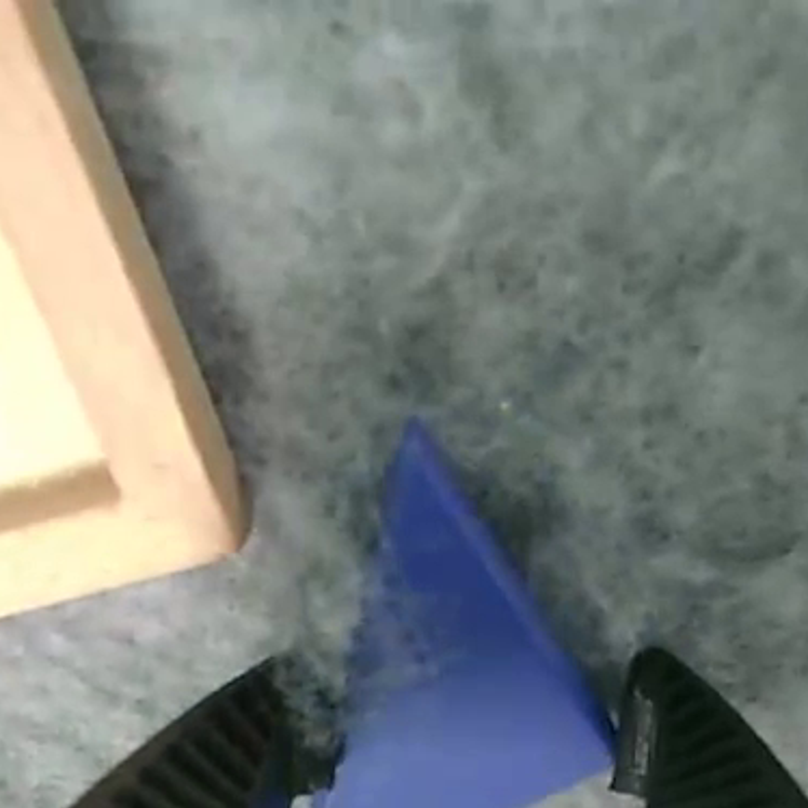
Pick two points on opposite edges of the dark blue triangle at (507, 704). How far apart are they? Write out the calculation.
True span: about 3.1 cm
Endpoints: (356, 668), (612, 730)
Span in pixels = sqrt((612 - 356)^2 + (730 - 668)^2) = 263 px
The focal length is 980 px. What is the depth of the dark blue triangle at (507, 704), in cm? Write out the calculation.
Depth = focal length * true span / span in pixels = 980 * 3.1 / 263 = 11.6 cm
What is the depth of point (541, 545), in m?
0.111
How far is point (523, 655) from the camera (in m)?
0.110
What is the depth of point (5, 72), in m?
0.084
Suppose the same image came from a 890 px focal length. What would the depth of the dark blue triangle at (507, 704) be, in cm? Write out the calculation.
Depth = focal length * true span / span in pixels = 890 * 3.1 / 263 = 10.5 cm
